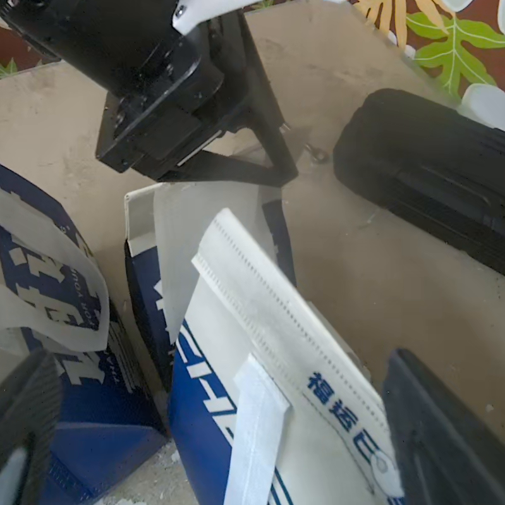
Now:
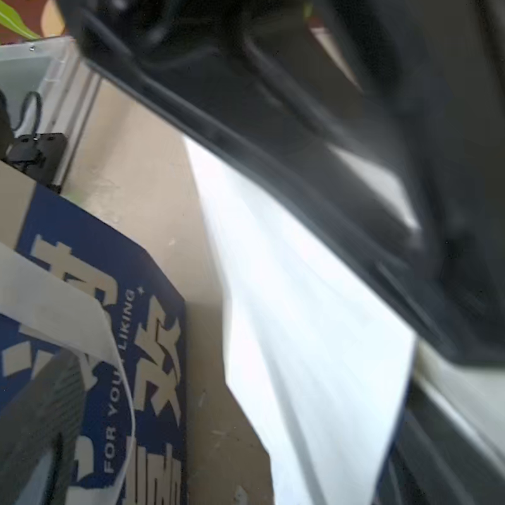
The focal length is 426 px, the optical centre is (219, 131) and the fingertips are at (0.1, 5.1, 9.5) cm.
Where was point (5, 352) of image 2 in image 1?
[10, 252]
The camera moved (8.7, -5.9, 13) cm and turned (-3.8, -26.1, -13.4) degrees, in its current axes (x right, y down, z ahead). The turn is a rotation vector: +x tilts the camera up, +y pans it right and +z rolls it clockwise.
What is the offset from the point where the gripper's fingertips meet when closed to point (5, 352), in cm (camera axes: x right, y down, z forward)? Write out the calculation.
In image 1: (10, 252)
Lens distortion: small
Without the rotation = (10, 252) rotated by (3.8, 26.1, 13.4) degrees = (203, 186)
Parallax in x = 203 - 5 = 198 px
Pixels from centre = 203 - 219 = -16 px
Depth = (focal length * move right - pixels from centre * move ahead) / parallax = (426 * 8.7 - (-16) * 13) / 198 = (3706.2 - (-208)) / 198 = 3914.2 / 198 = 19.8 cm
Right of the camera ≈ -10.0 cm
Down from the camera ≈ 9.6 cm
From the fingertips = (right, down, depth) - fingertips = (-10.0, 9.6, 19.8) - (0.1, 5.1, 9.5) = (-10.1, 4.5, 10.3) cm
Between the fingers? no
